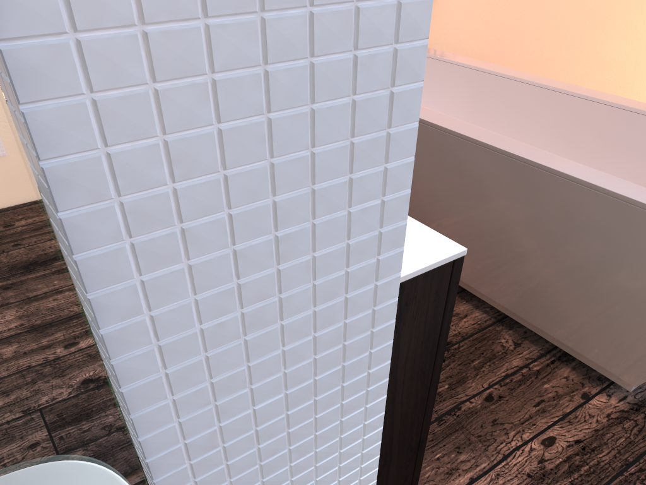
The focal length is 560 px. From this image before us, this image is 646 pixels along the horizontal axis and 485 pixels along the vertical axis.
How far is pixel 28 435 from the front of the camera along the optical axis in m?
0.21

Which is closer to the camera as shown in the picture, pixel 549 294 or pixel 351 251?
pixel 351 251

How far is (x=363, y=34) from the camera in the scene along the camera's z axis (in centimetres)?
22

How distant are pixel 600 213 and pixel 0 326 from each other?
1566 mm

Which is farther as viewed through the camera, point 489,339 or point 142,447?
point 489,339

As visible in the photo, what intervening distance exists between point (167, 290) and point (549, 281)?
169cm

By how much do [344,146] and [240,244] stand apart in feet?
0.20

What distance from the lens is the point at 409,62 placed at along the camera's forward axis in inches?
9.5

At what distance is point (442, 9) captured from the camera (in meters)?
4.49

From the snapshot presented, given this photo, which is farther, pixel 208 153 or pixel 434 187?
pixel 434 187

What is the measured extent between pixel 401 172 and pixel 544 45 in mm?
4167

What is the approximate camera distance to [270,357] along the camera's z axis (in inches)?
11.6

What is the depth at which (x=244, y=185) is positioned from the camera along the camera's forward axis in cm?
22

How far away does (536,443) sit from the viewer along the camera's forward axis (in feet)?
5.28

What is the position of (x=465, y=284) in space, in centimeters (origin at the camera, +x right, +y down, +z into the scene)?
(55, 8, 216)

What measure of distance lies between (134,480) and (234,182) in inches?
5.8

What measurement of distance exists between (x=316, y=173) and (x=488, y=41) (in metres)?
4.50

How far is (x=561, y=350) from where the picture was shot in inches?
75.8

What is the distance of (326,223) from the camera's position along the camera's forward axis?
0.86 ft

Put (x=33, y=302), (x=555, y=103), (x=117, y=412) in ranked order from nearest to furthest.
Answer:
1. (x=33, y=302)
2. (x=117, y=412)
3. (x=555, y=103)

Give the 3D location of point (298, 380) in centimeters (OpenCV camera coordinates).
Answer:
(-1, 7, 32)

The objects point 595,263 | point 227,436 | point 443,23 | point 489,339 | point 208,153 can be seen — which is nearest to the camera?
point 208,153

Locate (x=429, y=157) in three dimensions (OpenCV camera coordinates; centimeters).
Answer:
(37, -37, 195)
